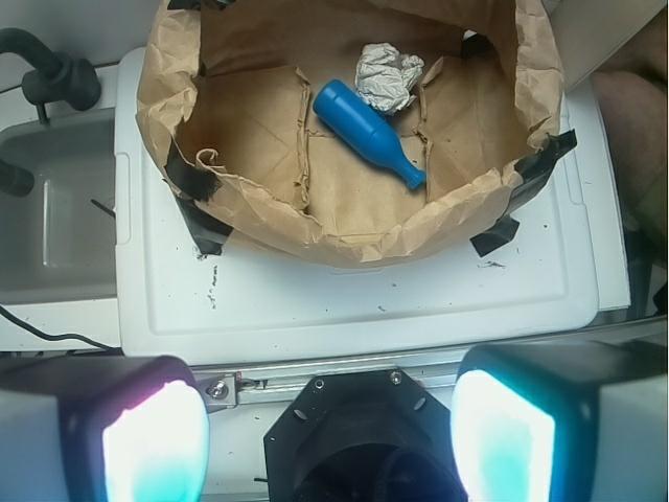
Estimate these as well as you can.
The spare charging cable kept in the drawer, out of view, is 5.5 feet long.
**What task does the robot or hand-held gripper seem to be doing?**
Probably picking up or sorting items in a paper bag

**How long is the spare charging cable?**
5.5 feet

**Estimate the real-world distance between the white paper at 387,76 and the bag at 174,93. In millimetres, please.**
164mm

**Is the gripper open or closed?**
It looks open

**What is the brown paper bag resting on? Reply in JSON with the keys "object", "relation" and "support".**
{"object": "brown paper bag", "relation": "on", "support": "white plastic lid or board"}

